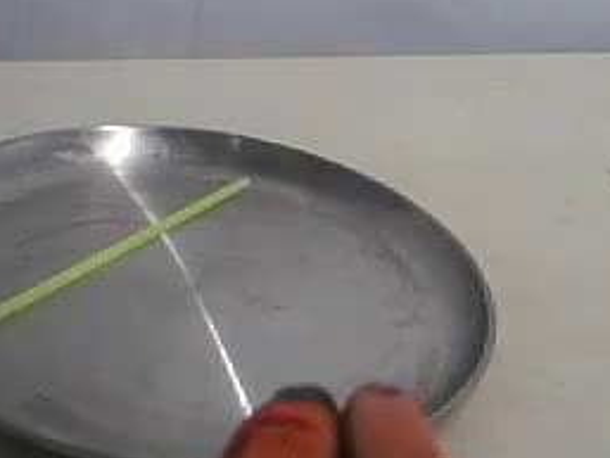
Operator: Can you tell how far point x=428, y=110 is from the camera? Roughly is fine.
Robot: Roughly 73 cm
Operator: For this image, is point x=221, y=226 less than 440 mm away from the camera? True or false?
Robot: False
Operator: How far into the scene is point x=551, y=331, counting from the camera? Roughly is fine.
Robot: Roughly 54 cm
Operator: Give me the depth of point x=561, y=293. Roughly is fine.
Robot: Roughly 57 cm
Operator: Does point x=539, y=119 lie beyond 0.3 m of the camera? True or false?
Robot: True
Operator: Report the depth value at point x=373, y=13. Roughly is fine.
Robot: Roughly 92 cm
